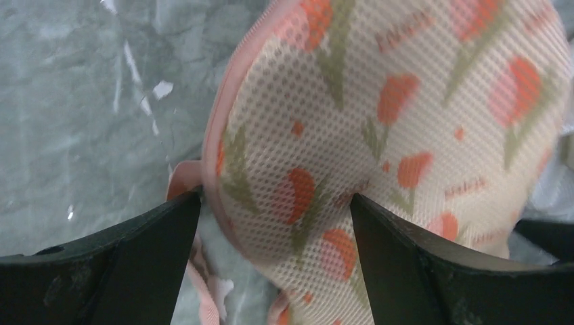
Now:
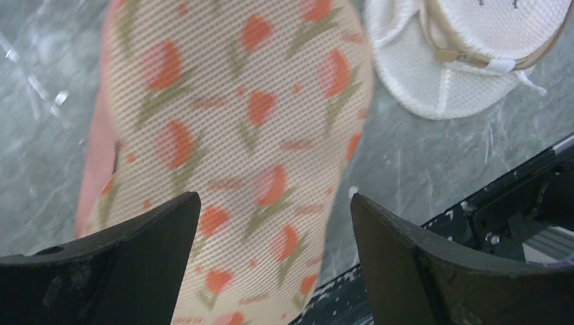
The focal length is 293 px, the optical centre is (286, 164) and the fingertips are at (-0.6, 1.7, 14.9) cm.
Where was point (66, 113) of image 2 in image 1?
[164, 113]
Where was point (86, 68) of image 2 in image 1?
[214, 59]
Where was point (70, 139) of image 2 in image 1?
[154, 152]
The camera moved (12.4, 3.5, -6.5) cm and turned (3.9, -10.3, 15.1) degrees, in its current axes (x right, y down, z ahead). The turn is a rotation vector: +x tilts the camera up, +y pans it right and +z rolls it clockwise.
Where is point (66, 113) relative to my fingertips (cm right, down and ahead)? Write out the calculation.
Same point in image 1: (164, 113)
Lens distortion: small
Corrected for the turn = (164, 113) rotated by (-3.9, 10.3, -15.1) degrees = (216, 160)
Disparity in x = 216 - 66 = 150 px
Pixels from centre = 216 - 286 = -70 px
Depth = (focal length × move right - pixels from centre × move ahead) / disparity = (293 × 12.4 - (-70) × (-6.5)) / 150 = (3633.2 - 455) / 150 = 3178.2 / 150 = 21.2 cm
Right of the camera ≈ -16.1 cm
Down from the camera ≈ -3.7 cm
From the fingertips = (right, down, depth) - fingertips = (-16.1, -3.7, 21.2) - (-0.6, 1.7, 14.9) = (-15.5, -5.4, 6.3) cm
Is that point where the fingertips would close? no
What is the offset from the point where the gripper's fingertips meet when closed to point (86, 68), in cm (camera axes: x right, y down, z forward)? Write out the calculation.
Same point in image 1: (214, 59)
Lens distortion: small
Corrected for the turn = (214, 59) rotated by (-3.9, 10.3, -15.1) degrees = (248, 98)
Disparity in x = 248 - 86 = 162 px
Pixels from centre = 248 - 286 = -38 px
Depth = (focal length × move right - pixels from centre × move ahead) / disparity = (293 × 12.4 - (-38) × (-6.5)) / 162 = (3633.2 - 247) / 162 = 3386.2 / 162 = 20.9 cm
Right of the camera = (x - centre x) × depth / focal length = (86 - 286) × 20.9 / 293 = -14.3 cm
Down from the camera = (y - centre y) × depth / focal length = (68 - 164) × 20.9 / 293 = -6.8 cm
From the fingertips = (right, down, depth) - fingertips = (-14.3, -6.8, 20.9) - (-0.6, 1.7, 14.9) = (-13.7, -8.5, 6.0) cm
Is that point where the fingertips would close? no
